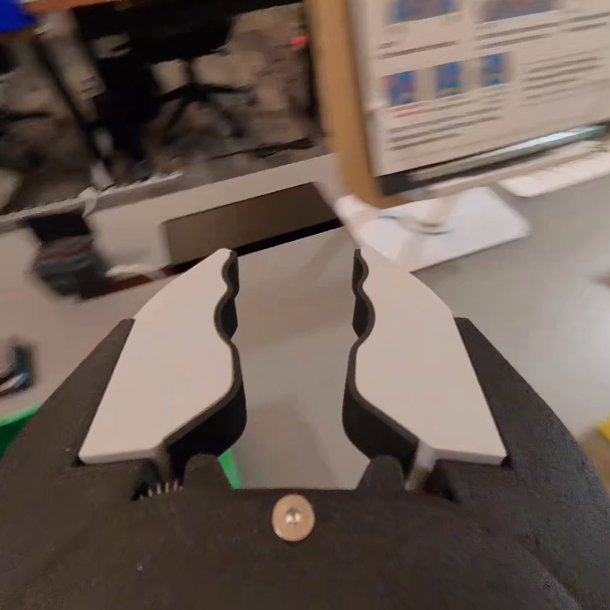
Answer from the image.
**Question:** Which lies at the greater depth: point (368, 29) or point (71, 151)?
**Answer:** I think point (71, 151).

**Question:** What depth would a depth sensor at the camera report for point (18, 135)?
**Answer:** About 196 cm from the camera.

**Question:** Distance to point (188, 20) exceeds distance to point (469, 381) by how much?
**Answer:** 122 cm, approximately.

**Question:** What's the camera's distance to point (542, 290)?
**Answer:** I'd estimate 43 cm.

